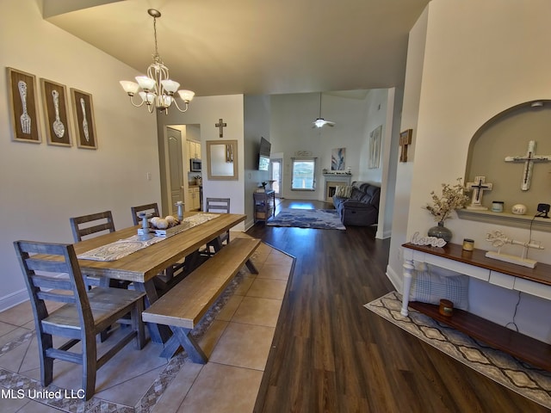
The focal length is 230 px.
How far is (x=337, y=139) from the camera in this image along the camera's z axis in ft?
31.5

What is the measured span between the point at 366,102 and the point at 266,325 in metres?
8.76

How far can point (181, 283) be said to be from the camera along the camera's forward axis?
1.65 meters

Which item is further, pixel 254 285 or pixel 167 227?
pixel 254 285

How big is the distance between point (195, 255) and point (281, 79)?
3005 mm

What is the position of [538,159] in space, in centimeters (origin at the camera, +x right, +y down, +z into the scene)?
(187, -33, 161)

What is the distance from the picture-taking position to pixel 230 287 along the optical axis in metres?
2.47

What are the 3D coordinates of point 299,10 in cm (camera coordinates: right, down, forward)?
(22, -178, 207)

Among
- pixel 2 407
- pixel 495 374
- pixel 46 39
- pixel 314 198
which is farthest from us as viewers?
pixel 314 198

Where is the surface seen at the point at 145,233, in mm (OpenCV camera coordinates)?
(-1067, 223, 1869)

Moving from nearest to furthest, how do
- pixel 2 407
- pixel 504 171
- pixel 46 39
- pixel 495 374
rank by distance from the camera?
pixel 2 407 → pixel 495 374 → pixel 504 171 → pixel 46 39

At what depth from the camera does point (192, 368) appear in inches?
57.4

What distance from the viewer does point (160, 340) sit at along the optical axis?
1649 millimetres

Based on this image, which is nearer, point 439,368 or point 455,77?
point 439,368

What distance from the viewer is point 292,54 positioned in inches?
112

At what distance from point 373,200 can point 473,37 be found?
12.2 feet

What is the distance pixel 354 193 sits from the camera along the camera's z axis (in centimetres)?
673

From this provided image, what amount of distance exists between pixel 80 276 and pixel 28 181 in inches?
69.8

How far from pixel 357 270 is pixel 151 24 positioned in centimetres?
361

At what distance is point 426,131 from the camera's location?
2039 mm

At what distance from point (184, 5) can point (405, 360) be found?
3.35 metres

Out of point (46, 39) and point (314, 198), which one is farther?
point (314, 198)

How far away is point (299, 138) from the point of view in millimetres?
10125
